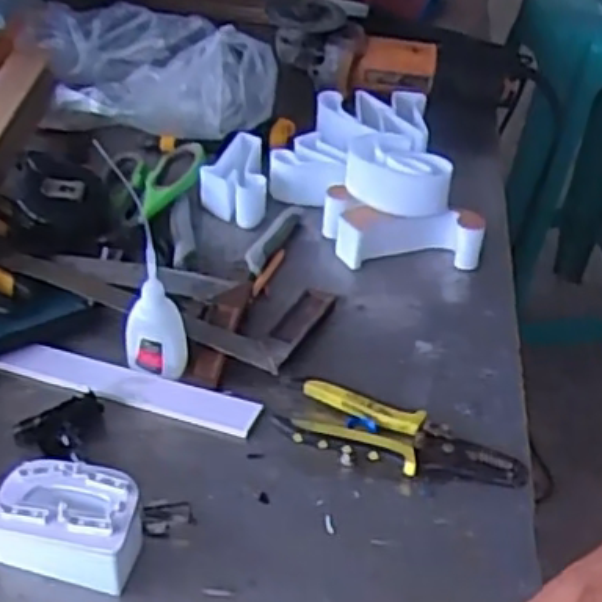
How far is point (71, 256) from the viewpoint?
753 mm

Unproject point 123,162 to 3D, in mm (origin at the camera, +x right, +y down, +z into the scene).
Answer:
(-171, -133, 872)

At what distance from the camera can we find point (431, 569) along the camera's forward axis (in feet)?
1.84

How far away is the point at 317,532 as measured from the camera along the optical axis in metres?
0.57

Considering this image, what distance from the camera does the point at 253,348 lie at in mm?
673

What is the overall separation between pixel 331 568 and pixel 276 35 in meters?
0.61

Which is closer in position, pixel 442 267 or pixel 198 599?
pixel 198 599

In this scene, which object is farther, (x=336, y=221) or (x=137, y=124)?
(x=137, y=124)

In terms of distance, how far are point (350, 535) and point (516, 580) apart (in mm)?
107

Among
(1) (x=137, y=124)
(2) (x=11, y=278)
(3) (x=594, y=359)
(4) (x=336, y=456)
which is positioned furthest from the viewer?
(3) (x=594, y=359)

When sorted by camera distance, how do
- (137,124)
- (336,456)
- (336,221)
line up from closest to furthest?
(336,456) < (336,221) < (137,124)

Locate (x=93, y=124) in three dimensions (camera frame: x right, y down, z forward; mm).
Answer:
(-198, -168, 870)

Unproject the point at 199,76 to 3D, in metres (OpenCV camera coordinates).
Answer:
(-0.094, -0.208, 0.847)

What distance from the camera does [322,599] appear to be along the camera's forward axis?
538 millimetres

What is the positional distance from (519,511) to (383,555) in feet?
0.34

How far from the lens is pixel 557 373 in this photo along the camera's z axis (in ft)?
5.47

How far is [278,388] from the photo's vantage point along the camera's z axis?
2.161 ft

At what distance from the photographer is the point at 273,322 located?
70.8 centimetres

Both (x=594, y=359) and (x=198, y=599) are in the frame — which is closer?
(x=198, y=599)

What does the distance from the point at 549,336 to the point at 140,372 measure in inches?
46.60

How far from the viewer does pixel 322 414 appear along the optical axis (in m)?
0.64

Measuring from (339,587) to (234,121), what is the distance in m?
0.51

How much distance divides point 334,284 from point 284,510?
24.7cm
